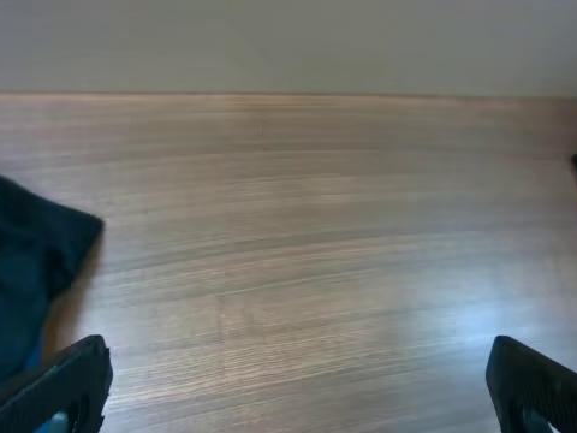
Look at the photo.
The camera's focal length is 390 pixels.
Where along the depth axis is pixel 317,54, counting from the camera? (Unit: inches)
19.9 in.
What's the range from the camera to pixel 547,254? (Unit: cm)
55.3 cm.
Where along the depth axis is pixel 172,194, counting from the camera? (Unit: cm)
48.5 cm.
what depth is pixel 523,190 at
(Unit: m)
0.590 m.
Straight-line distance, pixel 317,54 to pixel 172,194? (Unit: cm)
25.8 cm.
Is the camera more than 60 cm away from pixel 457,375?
No.
